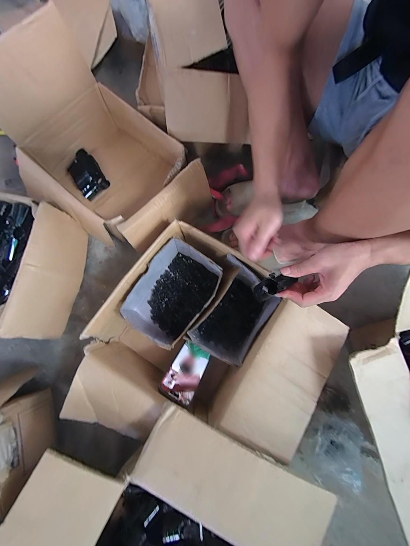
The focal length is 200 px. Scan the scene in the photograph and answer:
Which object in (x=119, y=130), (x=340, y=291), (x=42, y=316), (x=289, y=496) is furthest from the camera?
(x=119, y=130)

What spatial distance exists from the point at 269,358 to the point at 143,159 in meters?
0.648

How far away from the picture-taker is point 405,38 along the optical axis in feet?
0.913

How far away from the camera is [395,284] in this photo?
1.822 feet

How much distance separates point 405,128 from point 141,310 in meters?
0.524

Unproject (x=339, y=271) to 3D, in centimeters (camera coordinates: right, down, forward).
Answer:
(20.4, -0.3, 30.5)

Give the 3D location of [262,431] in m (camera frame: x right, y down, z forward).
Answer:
(0.096, 0.264, 0.337)

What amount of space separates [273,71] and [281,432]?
58.0 centimetres

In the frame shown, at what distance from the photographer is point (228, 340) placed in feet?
1.627

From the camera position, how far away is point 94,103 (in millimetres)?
567

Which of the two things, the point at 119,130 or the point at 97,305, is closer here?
the point at 97,305

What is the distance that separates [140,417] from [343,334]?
42.0 centimetres

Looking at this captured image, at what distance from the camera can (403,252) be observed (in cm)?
28.4

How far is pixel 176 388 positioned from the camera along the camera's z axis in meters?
0.397

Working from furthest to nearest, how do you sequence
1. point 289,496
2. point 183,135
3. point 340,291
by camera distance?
point 183,135, point 289,496, point 340,291

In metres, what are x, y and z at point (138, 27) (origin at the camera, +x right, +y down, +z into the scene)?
(-0.212, -0.781, 0.642)

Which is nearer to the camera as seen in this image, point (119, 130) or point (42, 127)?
point (42, 127)

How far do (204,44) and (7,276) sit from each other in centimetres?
66.5

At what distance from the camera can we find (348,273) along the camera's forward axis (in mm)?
302

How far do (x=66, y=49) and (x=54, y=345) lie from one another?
2.459 ft

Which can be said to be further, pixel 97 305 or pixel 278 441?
pixel 97 305

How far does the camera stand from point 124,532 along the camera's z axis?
0.365 meters

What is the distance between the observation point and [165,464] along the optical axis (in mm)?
322
